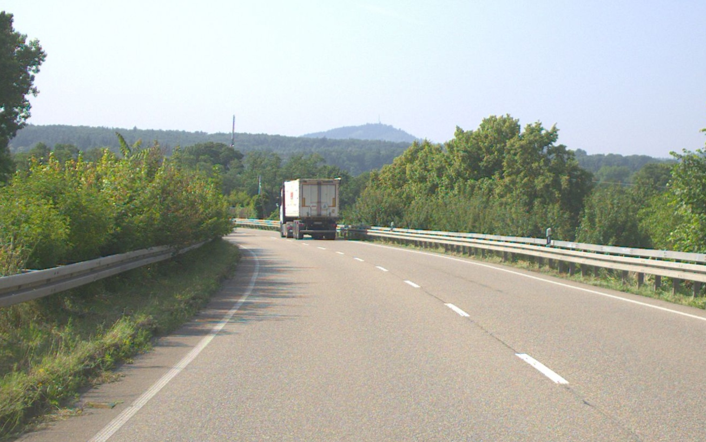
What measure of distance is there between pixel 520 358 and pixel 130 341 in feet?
13.6

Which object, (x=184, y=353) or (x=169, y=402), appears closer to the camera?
(x=169, y=402)

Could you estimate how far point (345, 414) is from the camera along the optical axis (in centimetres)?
1428

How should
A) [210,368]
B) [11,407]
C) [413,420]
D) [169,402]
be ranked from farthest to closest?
[210,368], [169,402], [413,420], [11,407]

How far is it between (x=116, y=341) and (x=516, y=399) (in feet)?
16.5

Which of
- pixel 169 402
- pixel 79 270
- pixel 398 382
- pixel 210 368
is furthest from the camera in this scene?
pixel 79 270

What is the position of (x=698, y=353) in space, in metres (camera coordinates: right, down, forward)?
(3.90, 1.48, 20.78)

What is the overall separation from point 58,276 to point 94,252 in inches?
193

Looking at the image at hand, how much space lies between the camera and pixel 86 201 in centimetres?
2433

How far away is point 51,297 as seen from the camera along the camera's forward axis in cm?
1985

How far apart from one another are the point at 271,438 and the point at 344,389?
144 inches

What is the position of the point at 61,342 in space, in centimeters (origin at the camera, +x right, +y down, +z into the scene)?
(-282, 117, 1806)

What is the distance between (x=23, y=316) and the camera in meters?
19.5

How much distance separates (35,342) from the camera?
1804 cm

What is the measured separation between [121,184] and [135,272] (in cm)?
211

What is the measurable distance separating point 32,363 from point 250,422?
275 centimetres

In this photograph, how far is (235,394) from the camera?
52.2 feet

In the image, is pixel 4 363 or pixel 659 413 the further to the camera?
pixel 4 363

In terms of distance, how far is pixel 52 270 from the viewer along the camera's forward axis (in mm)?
21219

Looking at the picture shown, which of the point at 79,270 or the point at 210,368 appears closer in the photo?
the point at 210,368

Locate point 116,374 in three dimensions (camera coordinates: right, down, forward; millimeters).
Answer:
(-2206, 1418, 17327)

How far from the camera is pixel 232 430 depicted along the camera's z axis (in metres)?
13.2

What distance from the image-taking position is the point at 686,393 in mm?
16077
